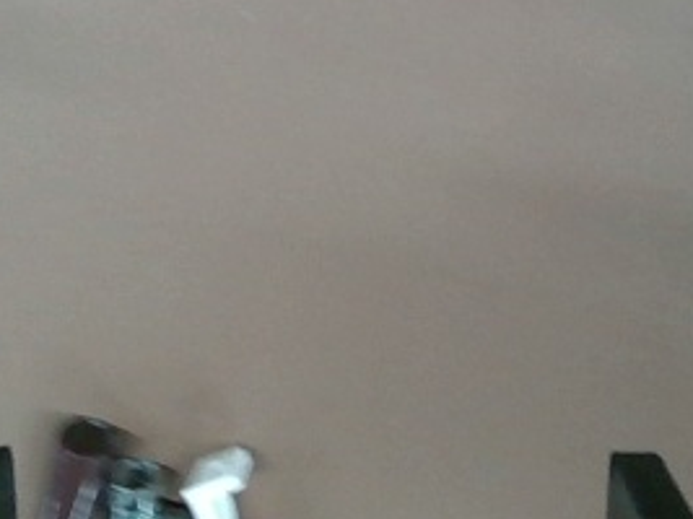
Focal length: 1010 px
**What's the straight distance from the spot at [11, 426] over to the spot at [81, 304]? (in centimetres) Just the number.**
7.7

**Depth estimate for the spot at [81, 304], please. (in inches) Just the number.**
18.7

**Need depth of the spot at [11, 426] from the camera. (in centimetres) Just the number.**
50.4

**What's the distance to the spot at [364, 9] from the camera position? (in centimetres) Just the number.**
41.4

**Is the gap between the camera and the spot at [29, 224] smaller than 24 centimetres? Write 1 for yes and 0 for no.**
0

